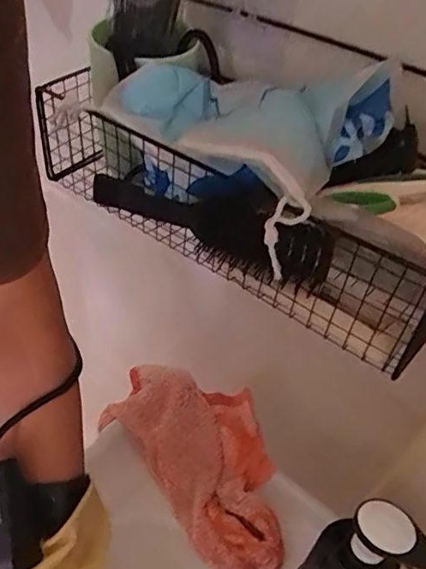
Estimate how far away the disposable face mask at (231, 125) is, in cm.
33.3
